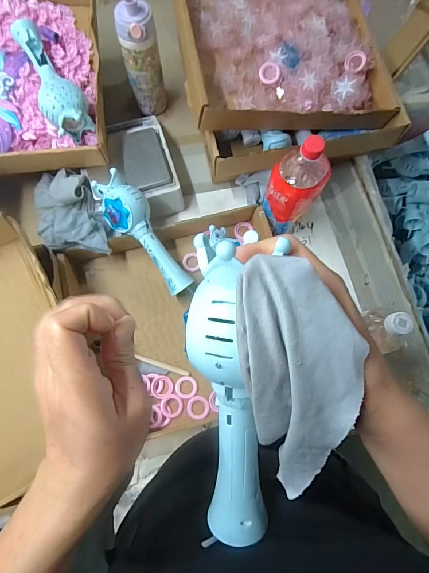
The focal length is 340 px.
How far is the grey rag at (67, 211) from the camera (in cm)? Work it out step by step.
Endpoints: (63, 168), (63, 250)
Physical size ≈ 14.7 cm
Size in the image = 250 - 168 = 82 px
Depth = focal length * physical size / size in the image = 340 * 14.7 / 82 = 61.0 cm
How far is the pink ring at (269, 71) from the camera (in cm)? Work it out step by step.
Endpoints: (269, 61), (269, 85)
Physical size ≈ 4.4 cm
Size in the image = 85 - 61 = 24 px
Depth = focal length * physical size / size in the image = 340 * 4.4 / 24 = 62.3 cm
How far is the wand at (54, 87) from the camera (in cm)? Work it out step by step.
Endpoints: (15, 20), (93, 132)
Physical size ≈ 24.5 cm
Size in the image = sqrt((93 - 15)^2 + (132 - 20)^2) = 136 px
Depth = focal length * physical size / size in the image = 340 * 24.5 / 136 = 61.2 cm
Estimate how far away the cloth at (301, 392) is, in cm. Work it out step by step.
Endpoints: (255, 255), (309, 486)
Physical size ≈ 14.4 cm
Size in the image = sqrt((309 - 255)^2 + (486 - 255)^2) = 237 px
Depth = focal length * physical size / size in the image = 340 * 14.4 / 237 = 20.7 cm
